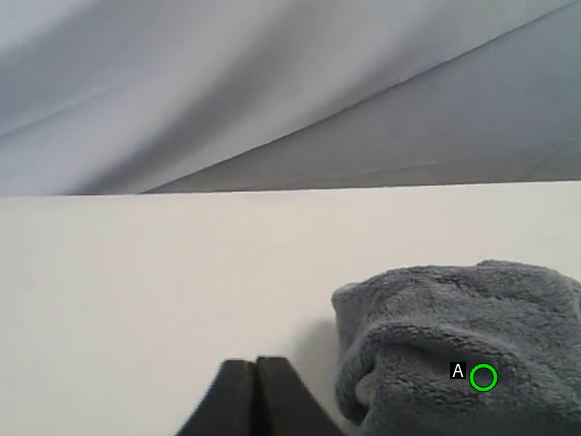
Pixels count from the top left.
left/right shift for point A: 10 centimeters right
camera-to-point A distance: 27 centimeters
